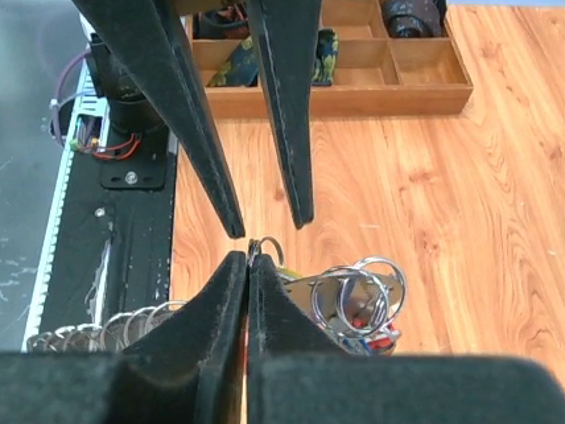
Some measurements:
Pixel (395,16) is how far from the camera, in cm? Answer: 64.7
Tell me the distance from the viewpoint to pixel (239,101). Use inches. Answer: 23.8
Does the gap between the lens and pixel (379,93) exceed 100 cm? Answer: no
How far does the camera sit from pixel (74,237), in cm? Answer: 52.9
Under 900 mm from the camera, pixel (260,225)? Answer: yes
